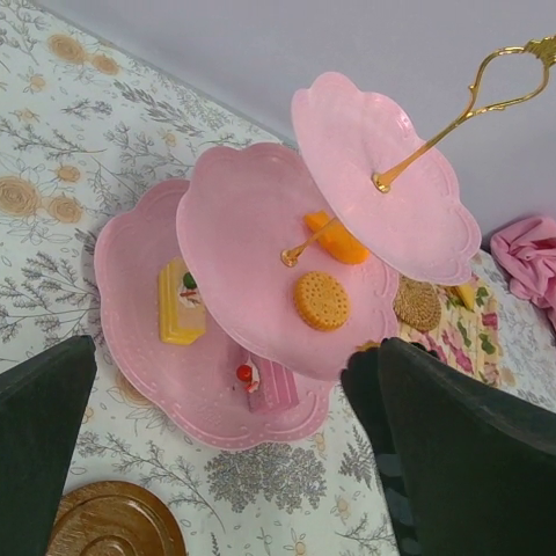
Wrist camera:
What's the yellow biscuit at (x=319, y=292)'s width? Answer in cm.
about 5 cm
